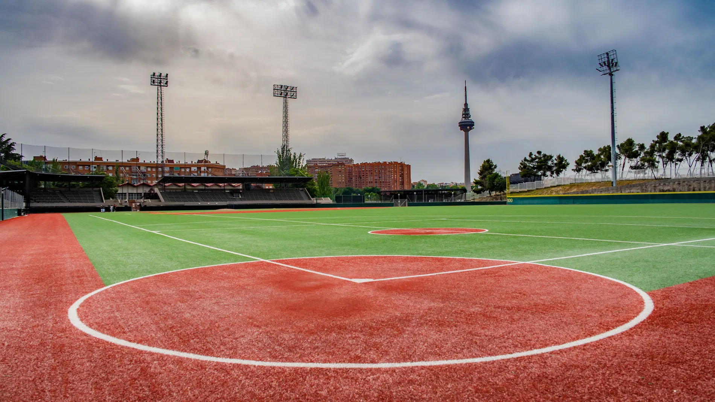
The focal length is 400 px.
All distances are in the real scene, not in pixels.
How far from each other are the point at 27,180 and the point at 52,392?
54633 mm

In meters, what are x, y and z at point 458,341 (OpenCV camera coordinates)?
(0.88, 1.22, 3.48)

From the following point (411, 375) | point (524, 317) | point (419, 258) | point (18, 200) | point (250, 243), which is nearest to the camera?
point (411, 375)

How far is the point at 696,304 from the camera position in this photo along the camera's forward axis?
4.50 metres

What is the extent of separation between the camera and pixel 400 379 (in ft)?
9.23

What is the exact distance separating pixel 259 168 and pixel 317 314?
72436mm

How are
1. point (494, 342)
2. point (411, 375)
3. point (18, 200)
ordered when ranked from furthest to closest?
point (18, 200) → point (494, 342) → point (411, 375)

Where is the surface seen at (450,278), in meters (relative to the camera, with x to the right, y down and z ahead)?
(1.43, 1.20, 6.16)

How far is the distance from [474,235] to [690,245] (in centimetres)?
532

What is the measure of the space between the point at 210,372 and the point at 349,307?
6.35 feet

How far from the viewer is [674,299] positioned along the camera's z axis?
186 inches

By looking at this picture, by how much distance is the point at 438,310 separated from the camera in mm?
4434

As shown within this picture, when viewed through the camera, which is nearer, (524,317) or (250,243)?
(524,317)

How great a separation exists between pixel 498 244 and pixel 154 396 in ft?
30.7

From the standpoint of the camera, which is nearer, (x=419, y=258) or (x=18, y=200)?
(x=419, y=258)

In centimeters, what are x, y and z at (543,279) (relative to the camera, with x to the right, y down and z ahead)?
(281, 119, 602)

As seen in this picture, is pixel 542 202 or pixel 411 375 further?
pixel 542 202

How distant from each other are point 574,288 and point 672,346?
6.87 ft

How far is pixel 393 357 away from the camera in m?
3.15

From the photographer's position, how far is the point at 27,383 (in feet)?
9.44

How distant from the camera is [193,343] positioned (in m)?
3.55

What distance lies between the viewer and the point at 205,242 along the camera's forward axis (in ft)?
39.5

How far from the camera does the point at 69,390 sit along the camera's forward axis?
9.00ft
